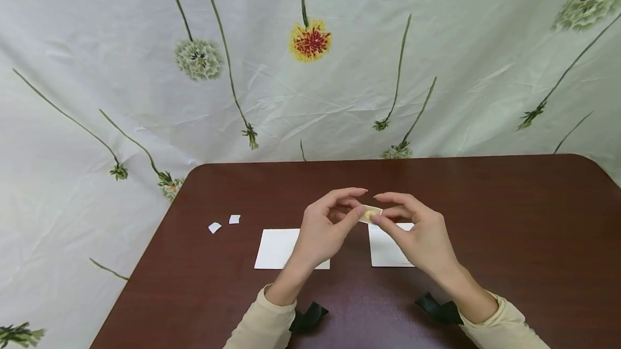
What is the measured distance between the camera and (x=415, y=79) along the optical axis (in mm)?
436

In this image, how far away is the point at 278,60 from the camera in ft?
1.532

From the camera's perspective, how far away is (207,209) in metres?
0.608

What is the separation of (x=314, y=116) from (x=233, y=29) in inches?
8.27

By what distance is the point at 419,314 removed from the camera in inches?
15.77

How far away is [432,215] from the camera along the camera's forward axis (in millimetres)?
296

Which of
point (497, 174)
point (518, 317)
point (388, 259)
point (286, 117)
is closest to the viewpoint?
point (518, 317)

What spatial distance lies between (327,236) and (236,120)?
0.403m

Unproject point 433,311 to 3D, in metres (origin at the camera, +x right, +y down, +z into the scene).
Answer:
(0.167, 0.206, 0.333)

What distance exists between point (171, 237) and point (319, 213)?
0.401 meters

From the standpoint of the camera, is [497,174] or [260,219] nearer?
[260,219]

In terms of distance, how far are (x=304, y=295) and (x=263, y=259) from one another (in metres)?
0.107

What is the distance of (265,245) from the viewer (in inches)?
20.50

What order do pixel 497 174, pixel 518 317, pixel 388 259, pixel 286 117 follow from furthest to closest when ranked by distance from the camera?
pixel 497 174
pixel 286 117
pixel 388 259
pixel 518 317

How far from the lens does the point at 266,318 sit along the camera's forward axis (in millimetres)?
302

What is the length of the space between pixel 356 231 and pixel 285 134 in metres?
0.290

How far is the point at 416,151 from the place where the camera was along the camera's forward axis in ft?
2.092

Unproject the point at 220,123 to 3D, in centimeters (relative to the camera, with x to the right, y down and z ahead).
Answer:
(-20.1, -12.7, 59.3)

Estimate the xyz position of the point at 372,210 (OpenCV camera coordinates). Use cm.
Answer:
(8.5, 5.6, 34.5)

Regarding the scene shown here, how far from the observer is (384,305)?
417 millimetres

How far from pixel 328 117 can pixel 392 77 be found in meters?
0.151

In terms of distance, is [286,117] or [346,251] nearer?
[346,251]

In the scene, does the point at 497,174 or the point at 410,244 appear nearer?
the point at 410,244
